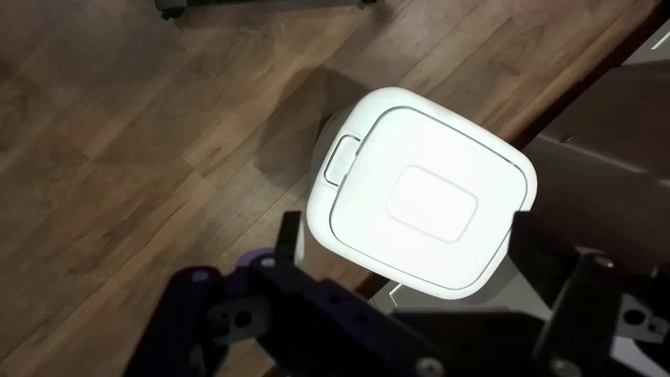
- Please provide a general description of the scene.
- The view looks down on a white object with rounded corners and a closed top, positioned over a brown floor with a wood-like pattern. Dark gripper parts extend into the lower portion of the image, and grey surfaces are visible on the right.
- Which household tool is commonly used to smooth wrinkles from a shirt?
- A clothes iron.
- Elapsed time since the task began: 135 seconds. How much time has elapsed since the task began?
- A total of 135 seconds has elapsed since the task began.
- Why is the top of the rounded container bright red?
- The top of the rounded container is not red; it is white.
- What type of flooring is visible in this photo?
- The floor has a brown wood-plank appearance.
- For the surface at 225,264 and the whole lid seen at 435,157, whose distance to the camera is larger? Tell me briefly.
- The more distant is the surface at 225,264.
